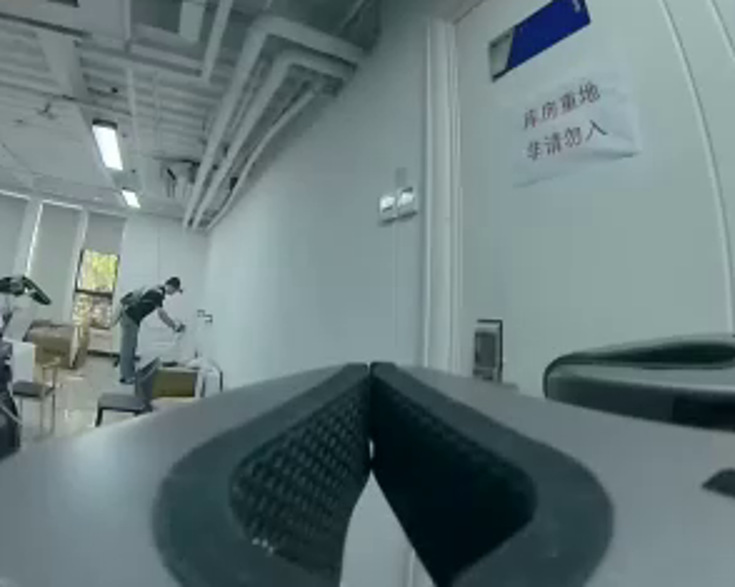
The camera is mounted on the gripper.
How far is it from pixel (281, 370) over to pixel (136, 398)?
1: 83cm
2: 356cm
3: 172cm
=> 3: 172cm
Camera distance of pixel (101, 121)?
1: 219cm
2: 534cm
3: 834cm
4: 342cm
=> 1: 219cm
Report the depth value at pixel (306, 348).
1: 174cm
2: 99cm
=> 1: 174cm
how much behind pixel (456, 41) is pixel (281, 370)
1: 109cm
2: 166cm
=> 1: 109cm
camera to pixel (131, 363) distance pls
1: 376cm
2: 713cm
=> 1: 376cm
Depth to pixel (136, 398), please.
1: 77cm
2: 558cm
3: 288cm
4: 148cm
=> 3: 288cm
